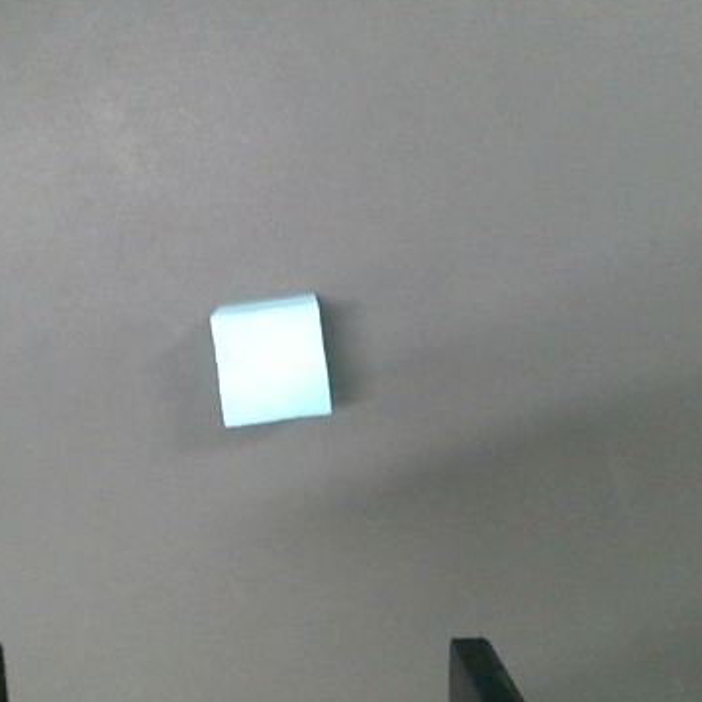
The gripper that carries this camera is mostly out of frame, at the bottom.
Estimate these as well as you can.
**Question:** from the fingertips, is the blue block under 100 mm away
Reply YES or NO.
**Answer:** NO

